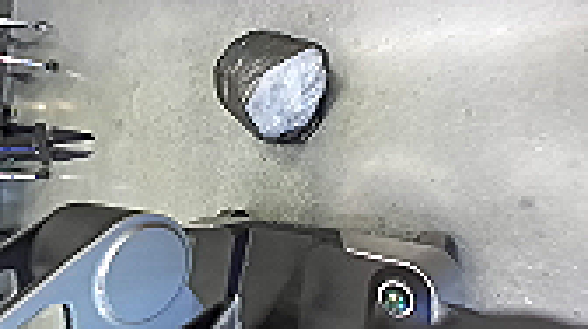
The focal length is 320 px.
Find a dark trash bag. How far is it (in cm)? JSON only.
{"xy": [271, 64], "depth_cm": 73.5}
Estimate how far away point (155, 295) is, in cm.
33.3
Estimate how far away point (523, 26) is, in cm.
66.5
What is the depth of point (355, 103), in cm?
84.8
